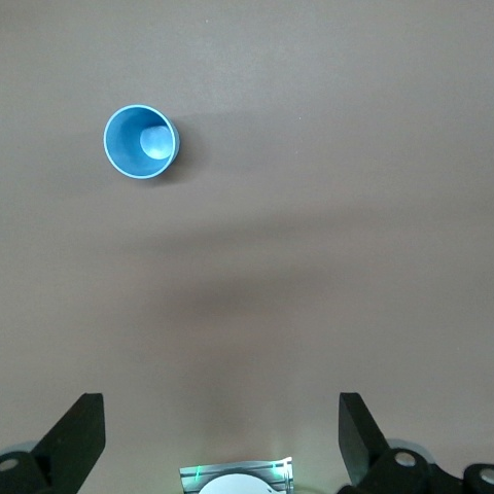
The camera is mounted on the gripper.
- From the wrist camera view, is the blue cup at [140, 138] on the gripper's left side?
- Yes
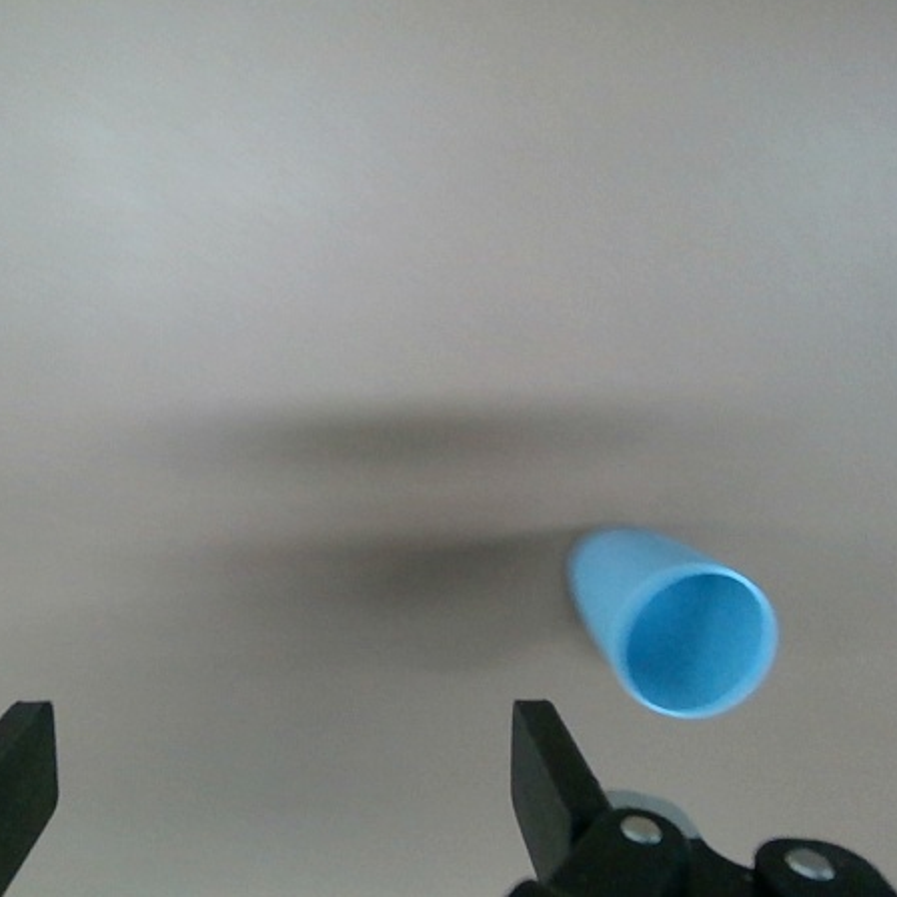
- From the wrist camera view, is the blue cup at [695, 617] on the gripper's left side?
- No
